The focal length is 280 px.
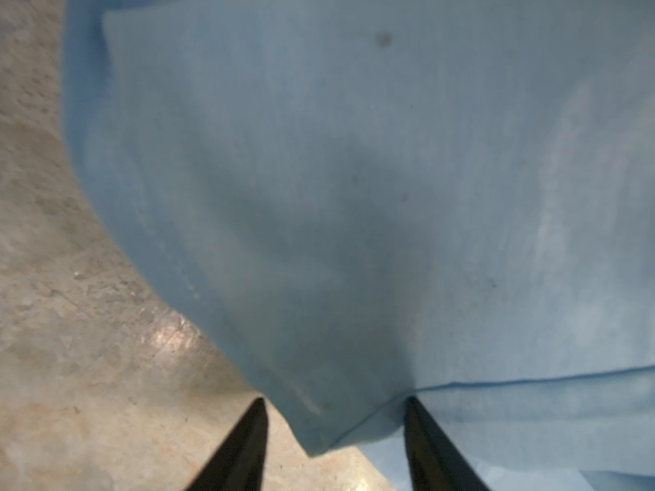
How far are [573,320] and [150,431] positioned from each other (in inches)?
5.63

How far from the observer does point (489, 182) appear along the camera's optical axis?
2.74 inches

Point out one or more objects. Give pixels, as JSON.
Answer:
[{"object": "shirt", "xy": [373, 191]}]

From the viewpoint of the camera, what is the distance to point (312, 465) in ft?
0.37

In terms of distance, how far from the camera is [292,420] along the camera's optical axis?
0.10m

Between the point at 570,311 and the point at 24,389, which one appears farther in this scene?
the point at 24,389

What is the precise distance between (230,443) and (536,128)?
107 mm

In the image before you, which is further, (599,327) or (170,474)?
(170,474)

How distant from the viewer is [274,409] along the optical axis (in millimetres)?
107

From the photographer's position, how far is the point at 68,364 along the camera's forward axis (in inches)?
3.76

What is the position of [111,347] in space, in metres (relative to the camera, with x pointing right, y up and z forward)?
(-0.074, -0.033, 0.096)

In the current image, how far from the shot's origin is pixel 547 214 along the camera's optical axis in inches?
2.69

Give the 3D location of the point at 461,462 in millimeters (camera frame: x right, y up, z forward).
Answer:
(32, -48, 63)

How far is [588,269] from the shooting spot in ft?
0.23

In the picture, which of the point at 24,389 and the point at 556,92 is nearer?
the point at 556,92

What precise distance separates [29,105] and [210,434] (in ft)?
0.38

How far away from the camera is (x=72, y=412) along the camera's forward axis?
9.8 cm

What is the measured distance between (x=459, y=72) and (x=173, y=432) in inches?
5.63
